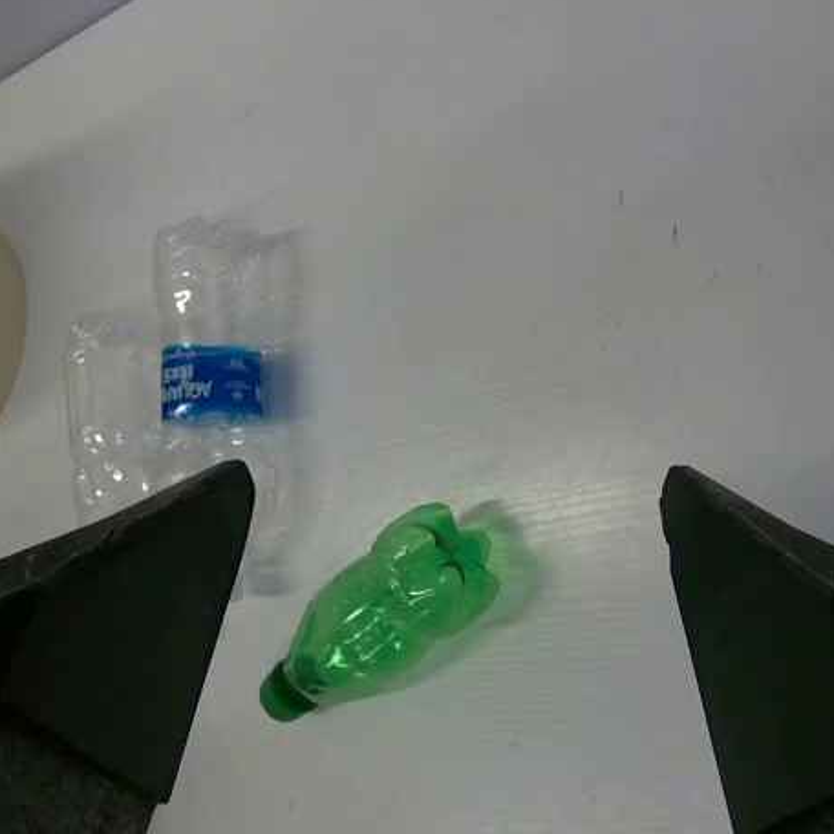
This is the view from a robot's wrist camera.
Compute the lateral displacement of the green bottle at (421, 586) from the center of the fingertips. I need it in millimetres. left by 22
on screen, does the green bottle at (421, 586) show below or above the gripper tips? below
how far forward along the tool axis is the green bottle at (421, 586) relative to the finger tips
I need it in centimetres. 6
